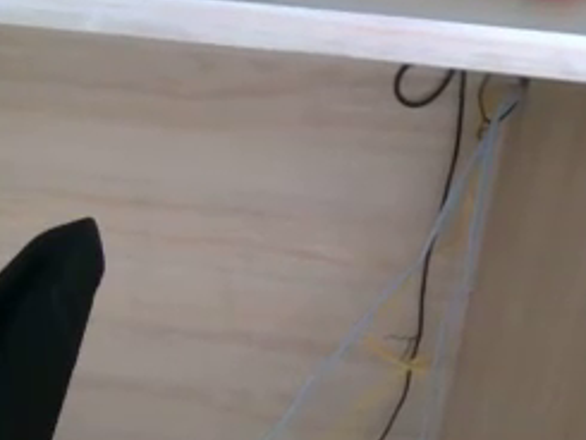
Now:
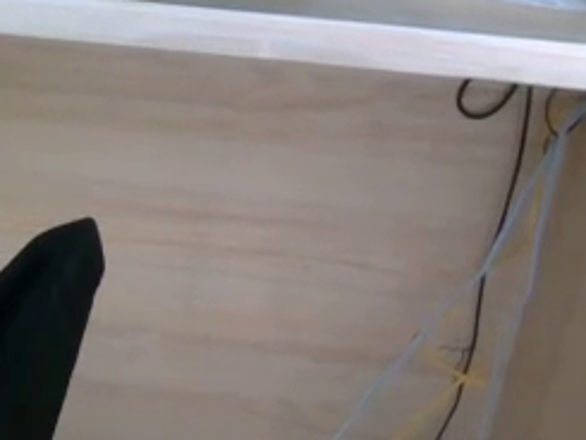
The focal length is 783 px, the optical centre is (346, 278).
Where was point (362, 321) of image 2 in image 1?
[307, 310]
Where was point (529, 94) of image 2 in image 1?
[463, 81]
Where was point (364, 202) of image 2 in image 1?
[304, 190]
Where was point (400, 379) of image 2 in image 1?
[348, 368]
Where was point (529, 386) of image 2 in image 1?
[467, 375]
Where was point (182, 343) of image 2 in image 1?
[130, 331]
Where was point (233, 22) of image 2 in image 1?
out of view
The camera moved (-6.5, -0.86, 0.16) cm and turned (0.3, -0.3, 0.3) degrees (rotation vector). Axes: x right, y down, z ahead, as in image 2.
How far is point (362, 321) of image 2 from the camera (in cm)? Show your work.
Same point in image 1: (307, 310)
Lens distortion: small
With the camera's turn undone = (307, 310) rotated by (-0.3, 0.3, -0.3) degrees = (311, 314)
Shift in x = 311 - 362 = -51 px
Pixels from centre = 311 - 346 = -35 px
Depth = (focal length * move right - pixels from centre * move ahead) / shift = (783 * (-6.5) - (-35) * 0.16) / (-51) = (-5089.5 - (-5.6)) / (-51) = -5083.9 / (-51) = 99.7 cm
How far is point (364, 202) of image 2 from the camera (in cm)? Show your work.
Same point in image 1: (304, 190)
Lens distortion: small
With the camera's turn undone = (304, 190) rotated by (-0.3, 0.3, -0.3) degrees = (308, 194)
Shift in x = 308 - 364 = -56 px
Pixels from centre = 308 - 346 = -38 px
Depth = (focal length * move right - pixels from centre * move ahead) / shift = (783 * (-6.5) - (-38) * 0.16) / (-56) = (-5089.5 - (-6.08)) / (-56) = -5083.42 / (-56) = 90.8 cm
